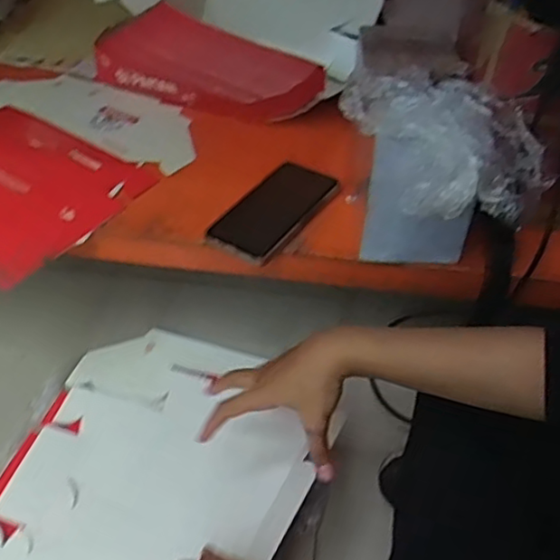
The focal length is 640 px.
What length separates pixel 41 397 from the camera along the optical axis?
0.76 m

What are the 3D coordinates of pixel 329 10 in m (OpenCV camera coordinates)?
(0.068, -0.369, 0.881)

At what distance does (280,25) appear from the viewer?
92.6cm

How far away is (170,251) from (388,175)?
25.5 centimetres

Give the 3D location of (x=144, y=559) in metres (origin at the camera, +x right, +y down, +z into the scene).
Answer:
(-0.131, 0.269, 0.618)

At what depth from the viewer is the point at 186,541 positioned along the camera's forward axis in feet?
2.03

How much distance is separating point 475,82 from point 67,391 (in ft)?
1.89

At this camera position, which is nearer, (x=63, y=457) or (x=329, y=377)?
(x=329, y=377)

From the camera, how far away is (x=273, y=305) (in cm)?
90.4

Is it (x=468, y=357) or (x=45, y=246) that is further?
(x=45, y=246)

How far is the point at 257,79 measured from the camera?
0.78 meters

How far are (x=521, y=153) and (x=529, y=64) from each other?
0.263 ft

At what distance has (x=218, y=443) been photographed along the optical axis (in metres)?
0.69

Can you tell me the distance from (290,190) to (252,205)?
1.82 inches

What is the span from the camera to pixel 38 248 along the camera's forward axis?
0.71 meters

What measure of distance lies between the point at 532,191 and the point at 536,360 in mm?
163

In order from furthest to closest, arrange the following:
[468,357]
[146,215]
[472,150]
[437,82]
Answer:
[146,215] → [437,82] → [472,150] → [468,357]

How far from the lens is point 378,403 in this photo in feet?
2.39

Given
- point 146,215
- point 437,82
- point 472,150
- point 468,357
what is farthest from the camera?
point 146,215

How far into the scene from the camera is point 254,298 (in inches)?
35.51

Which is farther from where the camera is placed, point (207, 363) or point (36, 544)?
point (207, 363)

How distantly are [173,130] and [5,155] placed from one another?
8.19 inches

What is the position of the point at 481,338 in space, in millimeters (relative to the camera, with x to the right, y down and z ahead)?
(155, 45, 492)
